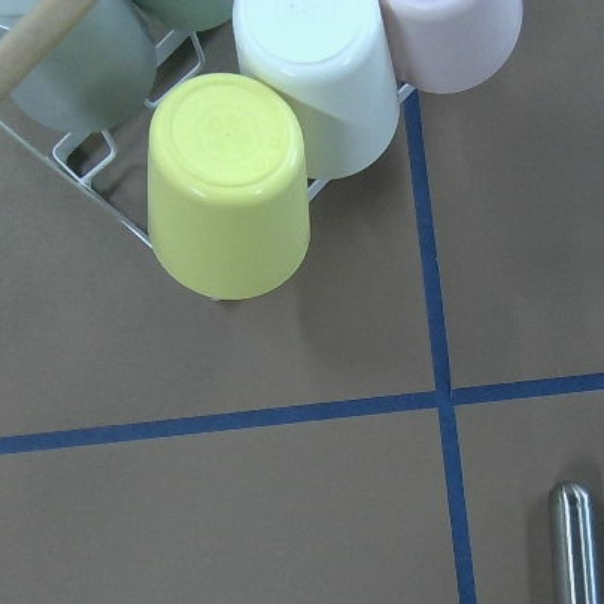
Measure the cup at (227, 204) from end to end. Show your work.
True size ~ 9.7 cm
Opposite edges: (220, 73), (233, 298)
Apparent size = sqrt((233 - 220)**2 + (298 - 73)**2) = 225 px
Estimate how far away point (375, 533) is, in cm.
40.0
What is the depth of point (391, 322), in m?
0.412
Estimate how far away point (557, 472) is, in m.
0.404
